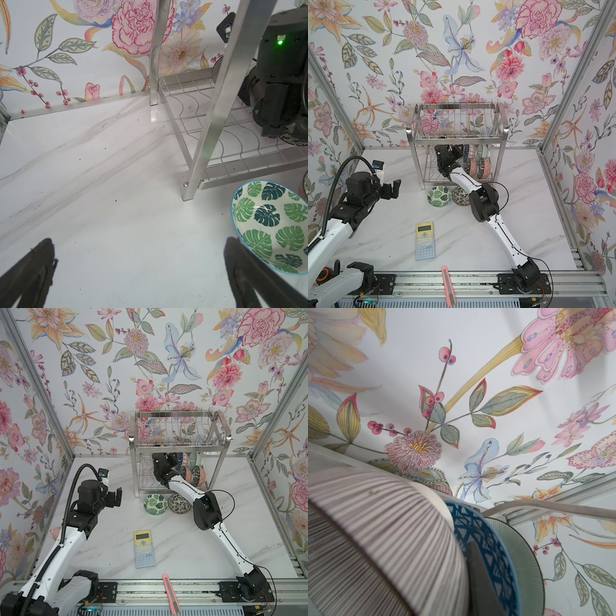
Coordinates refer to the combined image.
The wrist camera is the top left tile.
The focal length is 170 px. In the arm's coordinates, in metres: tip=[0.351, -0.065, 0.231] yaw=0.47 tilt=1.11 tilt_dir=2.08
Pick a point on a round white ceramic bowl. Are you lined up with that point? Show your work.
Round white ceramic bowl: at (280, 226)
Spot straight below the gripper: (148, 274)
Offset right in the picture ≈ 0.222 m
Offset up in the picture ≈ 0.058 m
Picture right, in the arm's axes = (cos(yaw), sin(yaw)) = (cos(0.47), sin(0.47)) = (0.892, 0.453)
Picture up, in the arm's axes = (-sin(yaw), cos(yaw)) = (-0.453, 0.892)
Move = offset right * picture right + offset up * picture up = 0.222 * (0.892, 0.453) + 0.058 * (-0.453, 0.892) = (0.172, 0.152) m
Target = tip + move = (0.351, -0.065) + (0.172, 0.152) = (0.523, 0.087) m
Distance to move = sqrt(0.172^2 + 0.152^2) = 0.230 m
Lined up (within 0.02 m)? 0.230 >= 0.02, so no
